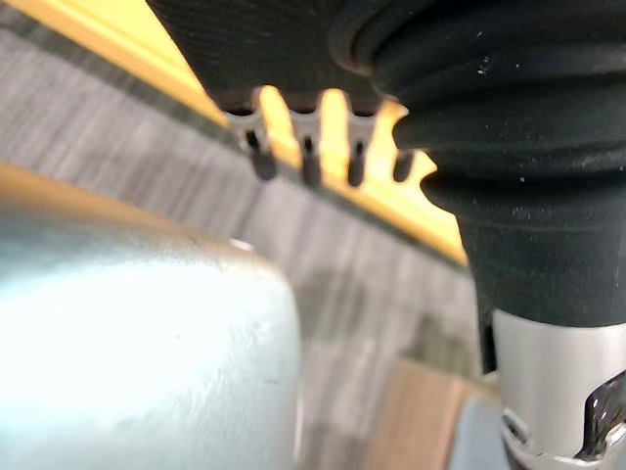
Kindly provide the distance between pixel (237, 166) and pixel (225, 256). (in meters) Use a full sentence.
A straight line from pixel (237, 166) to pixel (225, 256) would be 0.504 meters long.

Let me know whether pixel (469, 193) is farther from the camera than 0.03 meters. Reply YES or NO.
YES.

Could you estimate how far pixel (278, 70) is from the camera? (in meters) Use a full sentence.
Pixel (278, 70) is at a depth of 0.078 meters.

